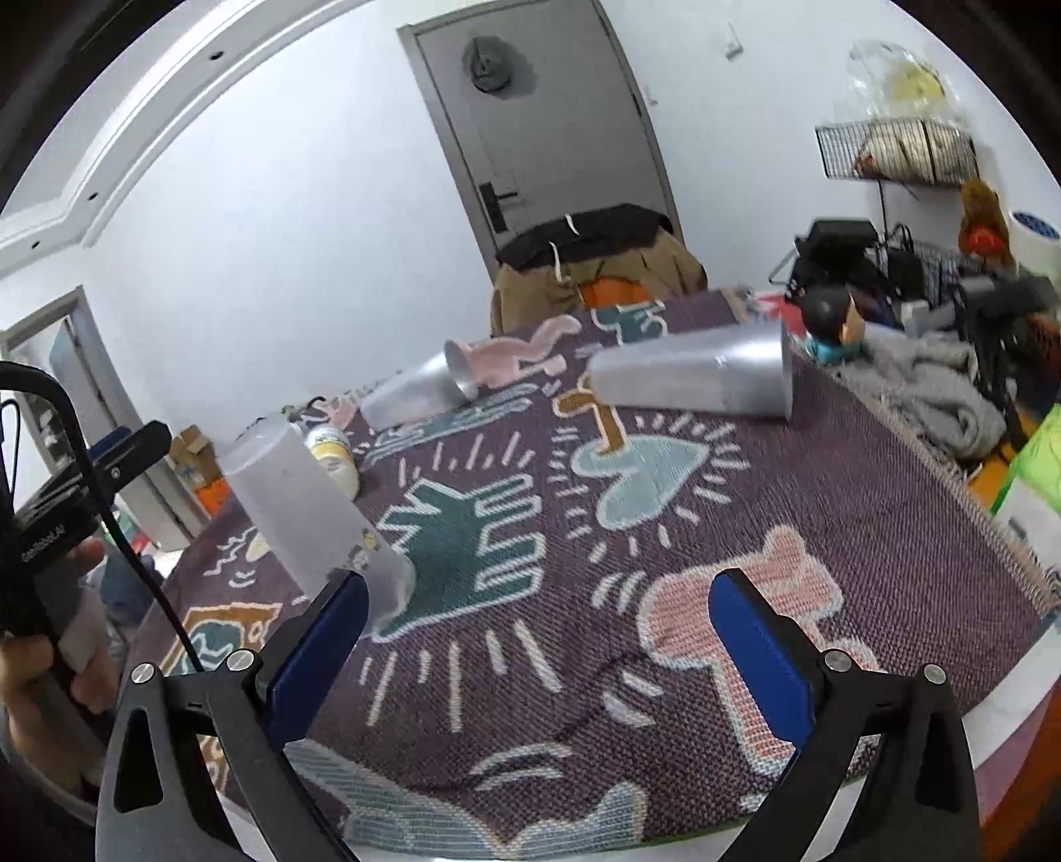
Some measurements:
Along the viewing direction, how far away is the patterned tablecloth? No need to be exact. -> Depth: 19 centimeters.
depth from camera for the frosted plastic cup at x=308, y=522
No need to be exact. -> I'd say 22 centimeters.
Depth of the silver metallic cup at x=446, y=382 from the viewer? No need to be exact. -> Roughly 48 centimeters from the viewpoint.
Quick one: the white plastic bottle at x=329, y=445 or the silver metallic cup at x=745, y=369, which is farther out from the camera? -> The white plastic bottle is further away.
